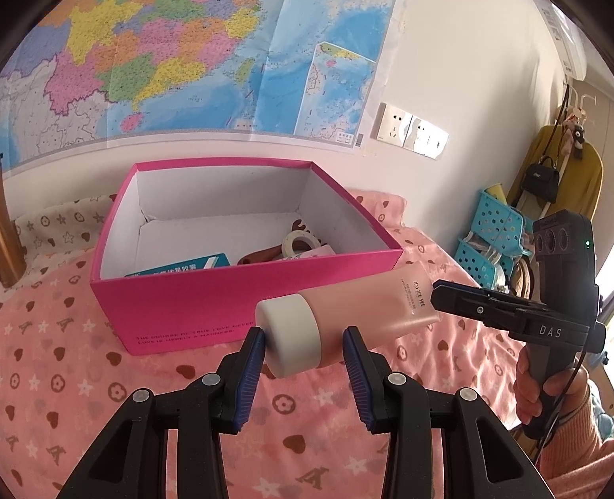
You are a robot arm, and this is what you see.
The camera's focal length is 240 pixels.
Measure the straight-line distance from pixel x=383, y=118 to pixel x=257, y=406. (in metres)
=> About 0.525 metres
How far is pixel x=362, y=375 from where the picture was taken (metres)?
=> About 0.078 metres
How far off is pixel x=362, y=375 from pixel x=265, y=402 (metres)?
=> About 0.149 metres
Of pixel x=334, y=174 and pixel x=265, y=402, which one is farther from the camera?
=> Pixel x=334, y=174
